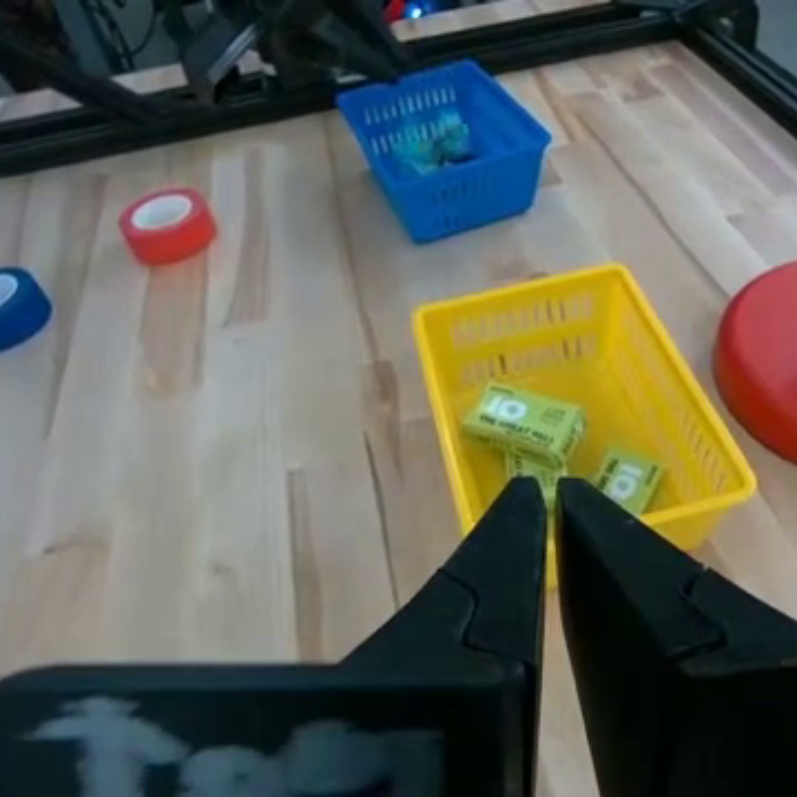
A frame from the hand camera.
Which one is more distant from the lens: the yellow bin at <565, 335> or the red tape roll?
The red tape roll
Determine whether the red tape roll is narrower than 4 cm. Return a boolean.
False
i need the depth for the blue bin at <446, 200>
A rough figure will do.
Approx. 46 cm
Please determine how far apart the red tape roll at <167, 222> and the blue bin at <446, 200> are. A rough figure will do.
Approx. 20 cm
